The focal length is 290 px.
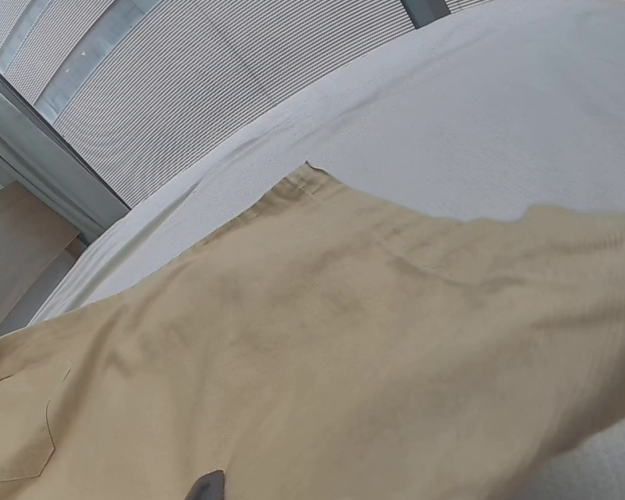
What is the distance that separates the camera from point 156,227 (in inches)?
18.10

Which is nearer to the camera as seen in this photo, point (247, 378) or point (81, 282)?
point (247, 378)

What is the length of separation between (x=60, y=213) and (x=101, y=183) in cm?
23.9

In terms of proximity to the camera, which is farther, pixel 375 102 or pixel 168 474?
pixel 375 102

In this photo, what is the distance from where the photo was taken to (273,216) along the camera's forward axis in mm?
222

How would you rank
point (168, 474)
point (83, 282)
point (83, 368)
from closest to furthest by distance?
point (168, 474) → point (83, 368) → point (83, 282)

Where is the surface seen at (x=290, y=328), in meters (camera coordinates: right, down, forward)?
(-0.007, 0.028, 0.108)

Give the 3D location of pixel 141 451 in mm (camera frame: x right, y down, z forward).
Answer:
(-67, 82, 88)

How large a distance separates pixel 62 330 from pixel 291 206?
244mm

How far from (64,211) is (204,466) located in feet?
4.521

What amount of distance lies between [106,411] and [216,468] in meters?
0.099

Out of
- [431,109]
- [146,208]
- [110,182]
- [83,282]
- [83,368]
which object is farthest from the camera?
[110,182]

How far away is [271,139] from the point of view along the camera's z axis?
1.541 feet

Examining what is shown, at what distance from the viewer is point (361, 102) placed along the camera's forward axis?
360mm

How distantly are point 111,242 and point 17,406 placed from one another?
65.4cm

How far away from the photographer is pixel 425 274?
4.01 inches

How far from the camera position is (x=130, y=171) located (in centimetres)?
116.5

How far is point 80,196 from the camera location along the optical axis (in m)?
0.979

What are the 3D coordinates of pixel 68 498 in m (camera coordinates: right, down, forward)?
(-0.111, 0.115, 0.075)

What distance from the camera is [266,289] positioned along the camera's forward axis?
0.414ft

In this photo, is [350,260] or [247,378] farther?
[350,260]

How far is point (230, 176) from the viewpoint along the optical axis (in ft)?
1.376

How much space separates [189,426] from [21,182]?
1.422m
